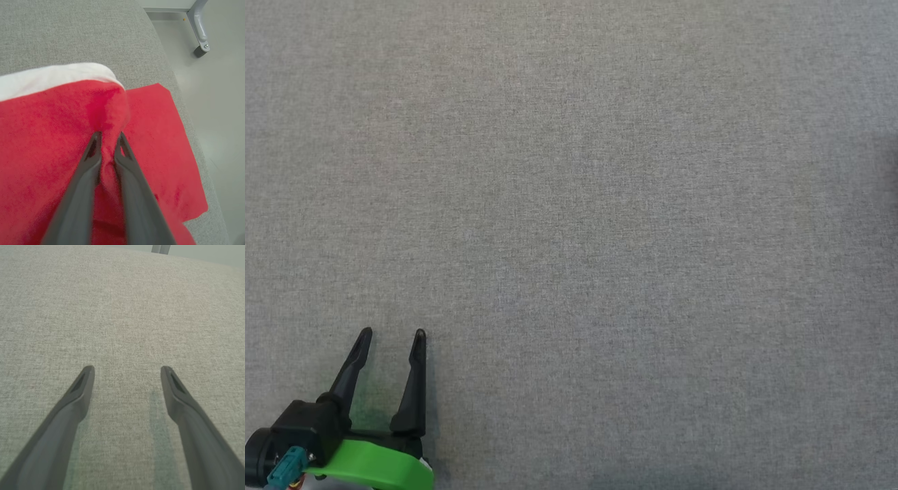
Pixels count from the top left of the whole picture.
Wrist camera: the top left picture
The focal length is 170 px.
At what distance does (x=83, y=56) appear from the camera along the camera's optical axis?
0.20 m

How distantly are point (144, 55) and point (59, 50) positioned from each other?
0.11 metres

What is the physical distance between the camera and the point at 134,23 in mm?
253

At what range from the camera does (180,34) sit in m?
0.69

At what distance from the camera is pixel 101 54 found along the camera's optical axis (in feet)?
0.69

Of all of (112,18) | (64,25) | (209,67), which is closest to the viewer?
(64,25)

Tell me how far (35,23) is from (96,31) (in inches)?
3.03

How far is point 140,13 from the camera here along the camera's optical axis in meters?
0.26

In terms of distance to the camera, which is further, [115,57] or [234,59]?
[234,59]

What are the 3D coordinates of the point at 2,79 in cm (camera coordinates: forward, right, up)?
(14.9, -11.6, 4.2)

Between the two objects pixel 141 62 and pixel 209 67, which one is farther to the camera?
pixel 209 67

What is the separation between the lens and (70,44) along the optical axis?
19.8cm

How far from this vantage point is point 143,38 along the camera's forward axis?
0.24m

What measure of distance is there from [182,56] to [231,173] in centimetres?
43.3

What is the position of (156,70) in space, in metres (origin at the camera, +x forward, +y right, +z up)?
(0.228, 0.044, 0.068)

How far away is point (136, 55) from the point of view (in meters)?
0.23

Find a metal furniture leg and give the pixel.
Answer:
(200, 31)

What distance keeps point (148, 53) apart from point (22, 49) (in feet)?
0.52
